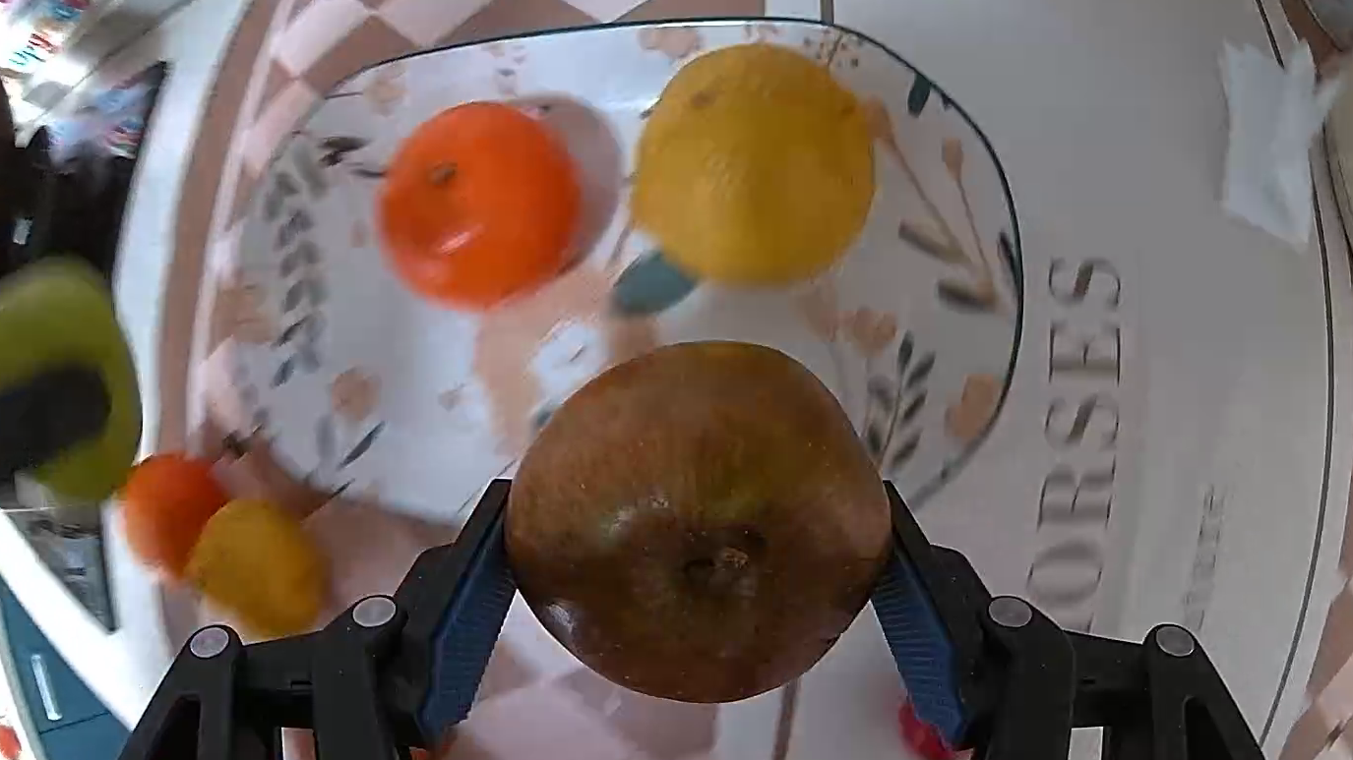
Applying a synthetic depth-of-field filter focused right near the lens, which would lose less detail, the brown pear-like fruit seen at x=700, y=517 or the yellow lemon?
the brown pear-like fruit
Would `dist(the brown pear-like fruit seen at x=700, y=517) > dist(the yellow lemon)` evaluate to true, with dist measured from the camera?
no
